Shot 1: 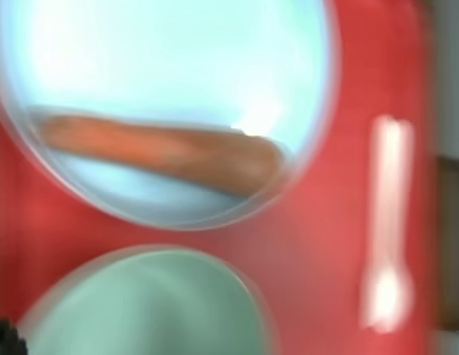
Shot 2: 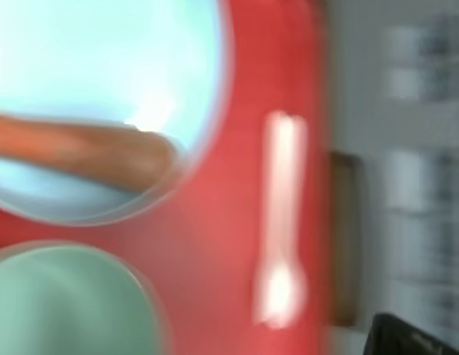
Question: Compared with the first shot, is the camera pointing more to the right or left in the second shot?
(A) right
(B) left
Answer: A

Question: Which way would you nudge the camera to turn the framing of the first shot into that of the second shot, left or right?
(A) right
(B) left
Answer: A

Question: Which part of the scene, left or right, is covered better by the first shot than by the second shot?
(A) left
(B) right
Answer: A

